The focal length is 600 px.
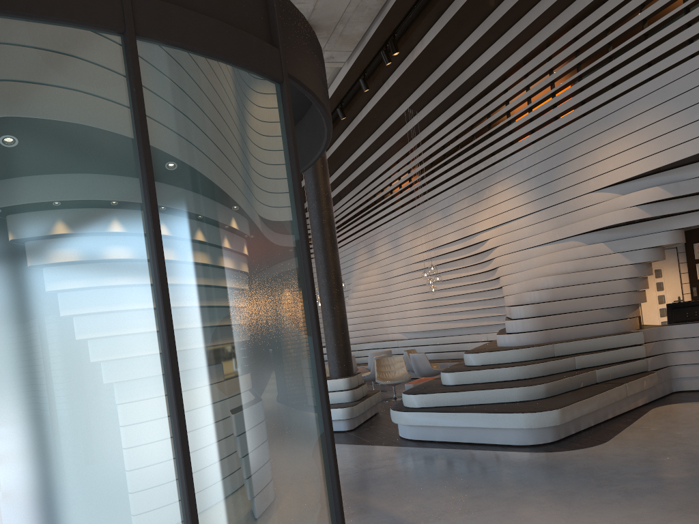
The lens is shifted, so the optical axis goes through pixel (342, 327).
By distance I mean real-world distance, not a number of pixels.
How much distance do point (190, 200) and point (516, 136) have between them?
9.10 metres

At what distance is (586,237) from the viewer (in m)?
8.57

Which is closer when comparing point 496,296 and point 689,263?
point 689,263

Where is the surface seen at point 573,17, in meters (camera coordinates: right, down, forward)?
(3.13, -4.20, 8.17)

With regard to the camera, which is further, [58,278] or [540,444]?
[540,444]

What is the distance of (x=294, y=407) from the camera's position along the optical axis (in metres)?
2.04

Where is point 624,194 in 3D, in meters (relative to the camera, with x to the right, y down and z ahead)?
(3.72, -1.76, 7.94)

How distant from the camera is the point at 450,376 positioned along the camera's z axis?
7.53 m

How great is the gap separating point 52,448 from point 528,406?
18.5ft

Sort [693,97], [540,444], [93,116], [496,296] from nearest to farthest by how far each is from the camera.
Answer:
[93,116], [540,444], [693,97], [496,296]

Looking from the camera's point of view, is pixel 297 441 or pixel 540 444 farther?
pixel 540 444

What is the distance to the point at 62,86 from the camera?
159 centimetres

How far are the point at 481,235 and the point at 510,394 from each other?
5.17 m

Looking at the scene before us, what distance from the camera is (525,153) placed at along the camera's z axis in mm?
9657

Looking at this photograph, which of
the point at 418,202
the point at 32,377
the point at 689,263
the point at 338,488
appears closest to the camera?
the point at 32,377

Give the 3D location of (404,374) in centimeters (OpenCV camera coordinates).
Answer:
(116, 88, 1123)

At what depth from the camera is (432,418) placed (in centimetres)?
689

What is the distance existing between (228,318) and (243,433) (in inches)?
14.1

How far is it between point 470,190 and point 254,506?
1037cm

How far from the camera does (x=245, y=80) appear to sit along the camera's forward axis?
2004 mm

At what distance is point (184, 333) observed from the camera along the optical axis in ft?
5.72

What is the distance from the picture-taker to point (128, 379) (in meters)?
1.63

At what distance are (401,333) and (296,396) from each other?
13.5 metres
